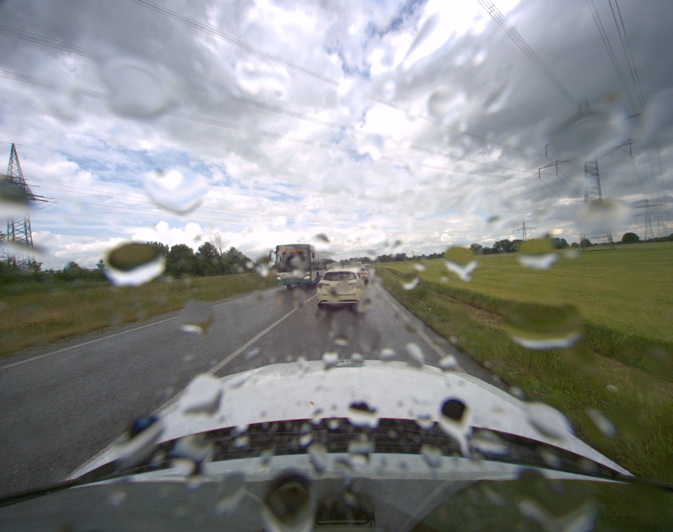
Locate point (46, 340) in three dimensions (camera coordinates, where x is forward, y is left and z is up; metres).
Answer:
(5.66, 6.63, -1.69)

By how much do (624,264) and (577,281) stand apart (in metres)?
22.2

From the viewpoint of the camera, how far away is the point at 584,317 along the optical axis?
22.6 feet

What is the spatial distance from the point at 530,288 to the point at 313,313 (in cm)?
1395

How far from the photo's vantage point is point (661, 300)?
31.2ft

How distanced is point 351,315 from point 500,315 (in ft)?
22.1

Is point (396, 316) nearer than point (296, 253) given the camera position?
Yes

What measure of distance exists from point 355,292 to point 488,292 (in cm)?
920

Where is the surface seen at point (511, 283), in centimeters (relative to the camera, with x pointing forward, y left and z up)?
(1842, -1243, -134)

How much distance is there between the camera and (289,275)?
58.9 ft

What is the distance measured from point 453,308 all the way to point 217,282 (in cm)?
2230

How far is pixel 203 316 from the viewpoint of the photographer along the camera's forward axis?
807 centimetres

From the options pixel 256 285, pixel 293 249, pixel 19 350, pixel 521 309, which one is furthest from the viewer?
pixel 256 285

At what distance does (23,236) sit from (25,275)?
394 inches

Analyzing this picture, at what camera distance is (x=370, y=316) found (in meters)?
8.37

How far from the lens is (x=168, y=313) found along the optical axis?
9016mm

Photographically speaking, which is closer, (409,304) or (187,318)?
(187,318)

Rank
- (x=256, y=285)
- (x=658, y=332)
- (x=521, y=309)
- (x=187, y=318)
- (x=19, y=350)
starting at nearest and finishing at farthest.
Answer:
(x=19, y=350), (x=658, y=332), (x=187, y=318), (x=521, y=309), (x=256, y=285)

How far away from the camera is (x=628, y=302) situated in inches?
379

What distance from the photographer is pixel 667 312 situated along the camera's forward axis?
7.79 meters

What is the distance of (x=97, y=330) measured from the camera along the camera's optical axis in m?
6.77

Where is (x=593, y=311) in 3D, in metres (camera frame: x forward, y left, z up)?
(8.24, -8.27, -1.51)

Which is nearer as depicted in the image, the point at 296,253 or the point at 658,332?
the point at 658,332
